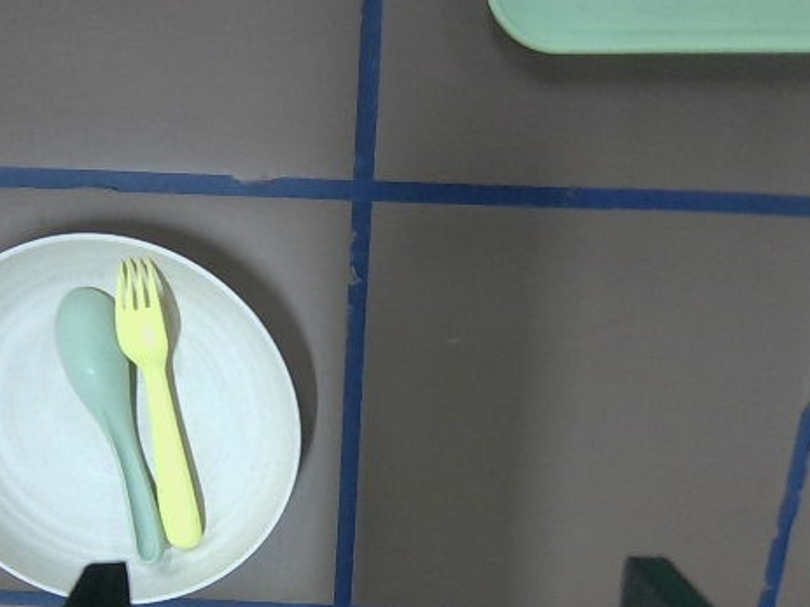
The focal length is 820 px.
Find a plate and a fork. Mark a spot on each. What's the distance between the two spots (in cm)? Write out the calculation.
Plate: pixel (18, 467), depth ≈ 44.3 cm
Fork: pixel (139, 319), depth ≈ 40.3 cm
Difference in the image plane ≈ 10.7 cm
Depth difference = 44.3 - 40.3 = 4.0 cm
Total distance = sqrt(difference in the image plane^2 + depth difference^2) = sqrt(10.7^2 + 4.0^2) = 11.4 cm
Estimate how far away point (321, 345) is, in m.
0.426
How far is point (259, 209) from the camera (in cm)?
40.6
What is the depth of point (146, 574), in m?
0.448
